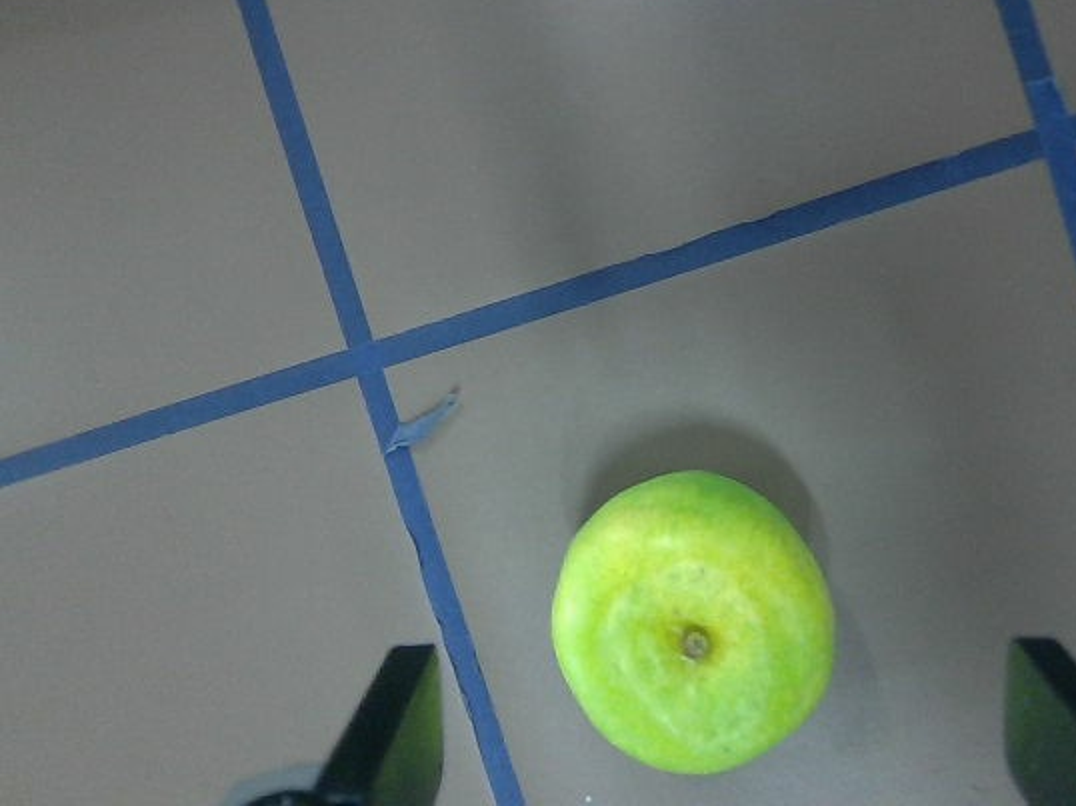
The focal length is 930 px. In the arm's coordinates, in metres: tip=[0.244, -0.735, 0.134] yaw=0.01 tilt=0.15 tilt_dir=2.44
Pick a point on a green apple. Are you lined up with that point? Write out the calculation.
Green apple: pixel (691, 611)
Going straight down, the gripper lands at: (732, 536)
Gap right in the picture ≈ -0.011 m
Gap up in the picture ≈ -0.017 m
Picture right, in the arm's axes = (cos(yaw), sin(yaw)) = (cos(0.01), sin(0.01)) = (1.000, 0.010)
Picture up, in the arm's axes = (-sin(yaw), cos(yaw)) = (-0.010, 1.000)
Move = gap right × picture right + gap up × picture up = -0.011 × (1.000, 0.010) + (-0.017) × (-0.010, 1.000) = (-0.011, -0.017) m
Goal = tip + move = (0.244, -0.735) + (-0.011, -0.017) = (0.233, -0.752) m
Distance to move = √((-0.011)² + (-0.017)²) = 0.02025 m
Lined up (within 0.02 m)? 0.02025 ≥ 0.02, so no
